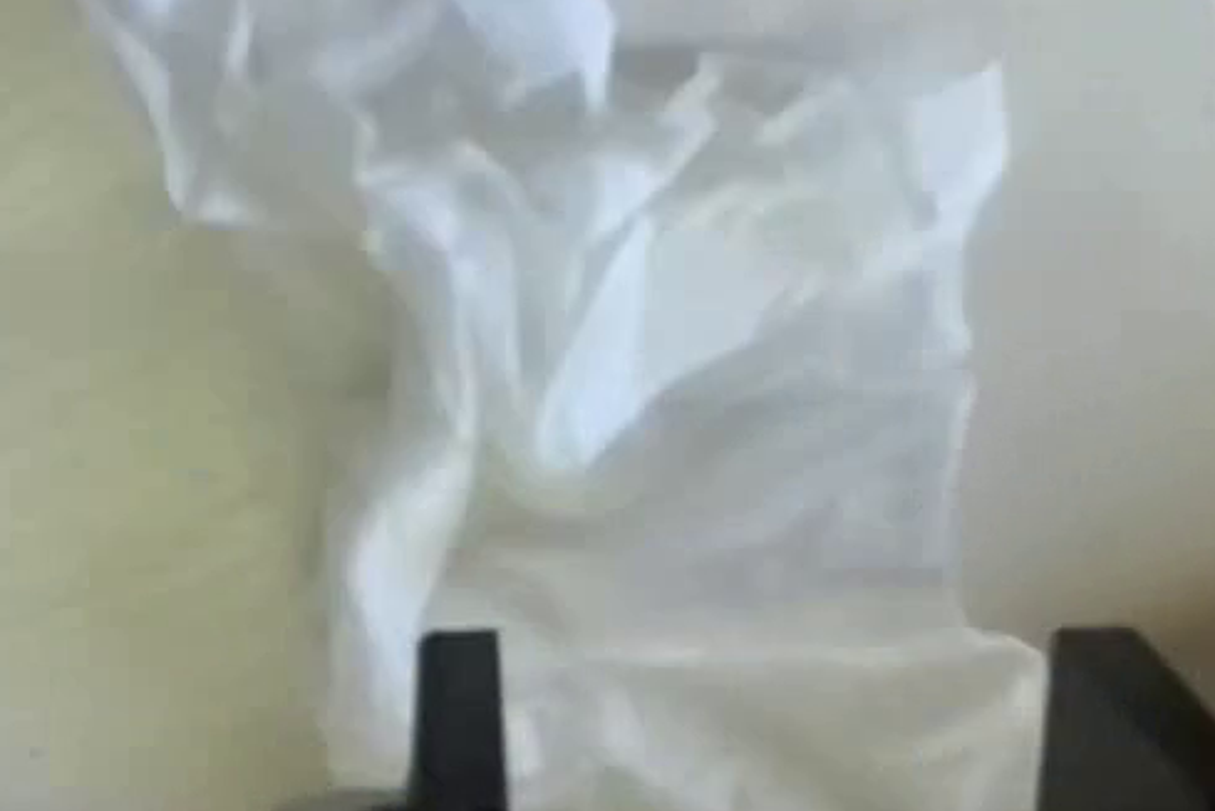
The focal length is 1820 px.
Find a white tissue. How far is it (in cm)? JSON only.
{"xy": [606, 244], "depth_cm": 20.5}
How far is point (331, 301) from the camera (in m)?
0.221
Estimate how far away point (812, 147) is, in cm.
21.3
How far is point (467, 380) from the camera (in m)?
0.208
